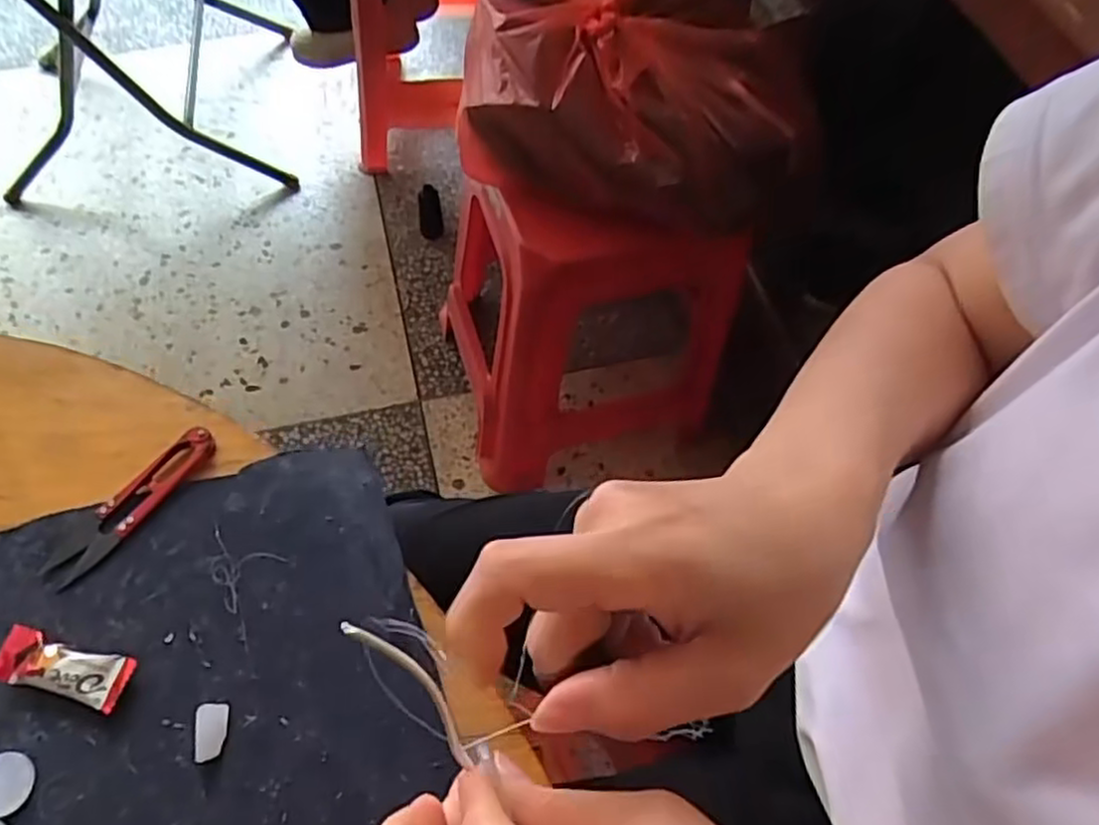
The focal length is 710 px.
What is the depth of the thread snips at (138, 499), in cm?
37.6
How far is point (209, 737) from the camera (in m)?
0.314
